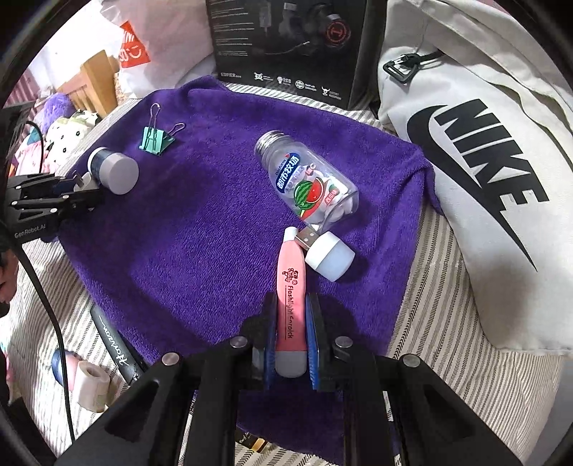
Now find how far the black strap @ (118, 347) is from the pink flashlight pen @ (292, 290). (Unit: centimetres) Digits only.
13.4
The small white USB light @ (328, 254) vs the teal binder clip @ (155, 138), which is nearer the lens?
small white USB light
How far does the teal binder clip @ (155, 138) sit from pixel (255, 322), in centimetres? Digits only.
20.6
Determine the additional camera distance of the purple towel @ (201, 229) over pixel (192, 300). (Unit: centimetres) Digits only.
2.1
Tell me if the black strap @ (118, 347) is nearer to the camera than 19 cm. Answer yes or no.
Yes
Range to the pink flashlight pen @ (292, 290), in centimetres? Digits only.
11.8
